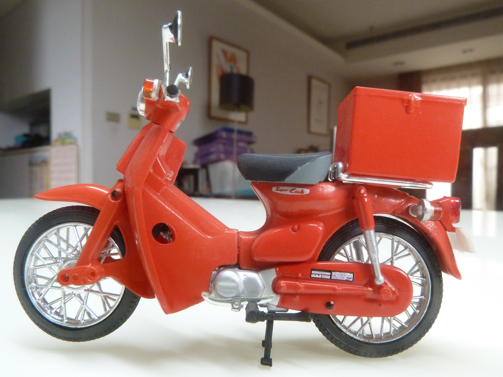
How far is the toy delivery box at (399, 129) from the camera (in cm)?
11.5
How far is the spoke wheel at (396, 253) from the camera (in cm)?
11.7
